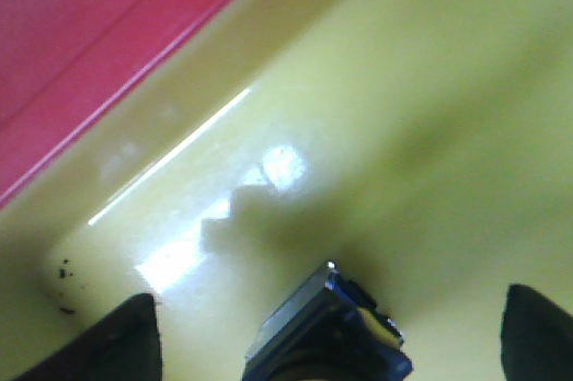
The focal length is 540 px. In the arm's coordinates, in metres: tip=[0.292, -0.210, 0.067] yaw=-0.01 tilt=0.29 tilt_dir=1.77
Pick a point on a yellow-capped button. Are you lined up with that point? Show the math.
Yellow-capped button: pixel (327, 355)
Spot straight below the gripper: (345, 308)
Error right in the image ≈ -0.005 m
Error up in the image ≈ -0.011 m
Image right, in the arm's axes = (cos(yaw), sin(yaw)) = (cos(-0.01), sin(-0.01)) = (1.000, -0.010)
Image up, in the arm's axes = (-sin(yaw), cos(yaw)) = (0.010, 1.000)
Move = error right × image right + error up × image up = -0.005 × (1.000, -0.010) + (-0.011) × (0.010, 1.000) = (-0.005, -0.011) m
New position = tip + move = (0.292, -0.210) + (-0.005, -0.011) = (0.287, -0.221) m
Length of the move = √((-0.005)² + (-0.011)²) = 0.012 m
Lined up (within 0.02 m)? 0.012 < 0.02, so yes
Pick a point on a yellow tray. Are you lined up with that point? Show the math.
Yellow tray: pixel (474, 131)
Spot straight below the gripper: (345, 308)
Error right in the image ≈ 0.039 m
Error up in the image ≈ 0.043 m
Image right, in the arm's axes = (cos(yaw), sin(yaw)) = (cos(-0.01), sin(-0.01)) = (1.000, -0.010)
Image up, in the arm's axes = (-sin(yaw), cos(yaw)) = (0.010, 1.000)
Move = error right × image right + error up × image up = 0.039 × (1.000, -0.010) + 0.043 × (0.010, 1.000) = (0.039, 0.043) m
New position = tip + move = (0.292, -0.210) + (0.039, 0.043) = (0.331, -0.167) m
Length of the move = √(0.039² + 0.043²) = 0.058 m
Lined up (within 0.02 m)? 0.058 ≥ 0.02, so no
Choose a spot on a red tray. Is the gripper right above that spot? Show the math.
Red tray: pixel (81, 33)
Spot straight below the gripper: (345, 308)
Error right in the image ≈ -0.079 m
Error up in the image ≈ 0.076 m
Image right, in the arm's axes = (cos(yaw), sin(yaw)) = (cos(-0.01), sin(-0.01)) = (1.000, -0.010)
Image up, in the arm's axes = (-sin(yaw), cos(yaw)) = (0.010, 1.000)
Move = error right × image right + error up × image up = -0.079 × (1.000, -0.010) + 0.076 × (0.010, 1.000) = (-0.078, 0.077) m
New position = tip + move = (0.292, -0.210) + (-0.078, 0.077) = (0.214, -0.133) m
Length of the move = √((-0.078)² + 0.077²) = 0.110 m
Lined up (within 0.02 m)? 0.110 ≥ 0.02, so no
